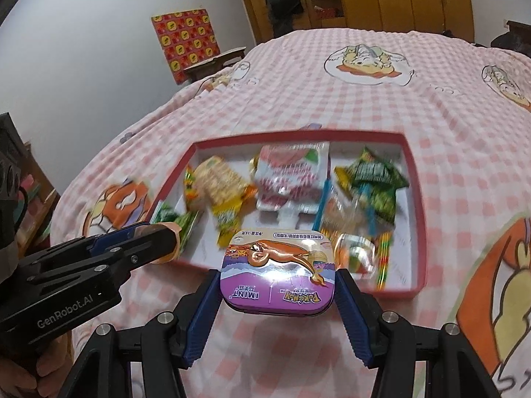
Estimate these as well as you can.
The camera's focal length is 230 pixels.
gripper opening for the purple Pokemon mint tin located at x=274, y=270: 56 mm.
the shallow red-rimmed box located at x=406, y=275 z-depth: 157 mm.
